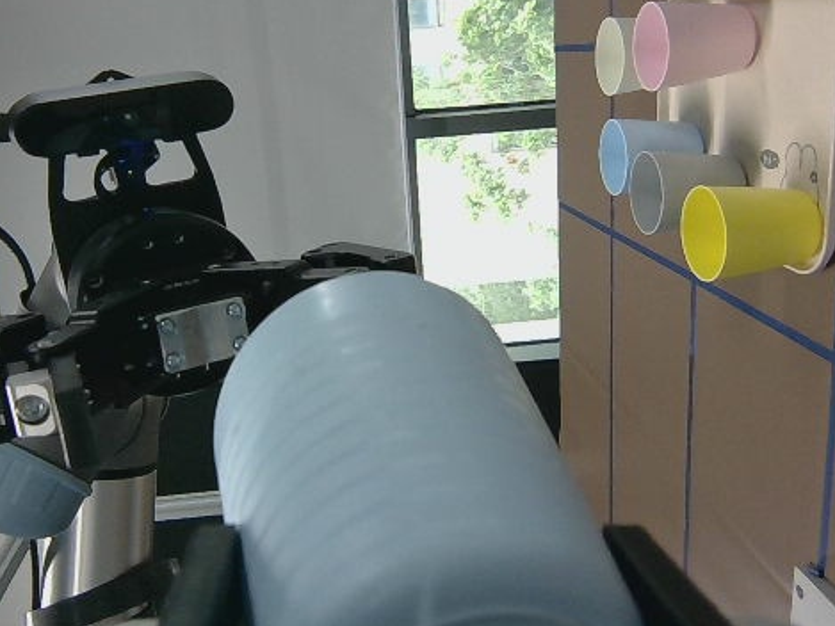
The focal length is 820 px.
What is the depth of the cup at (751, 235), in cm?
63.7
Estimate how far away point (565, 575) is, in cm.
10.7
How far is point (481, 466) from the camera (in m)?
0.12
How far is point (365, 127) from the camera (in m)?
1.72
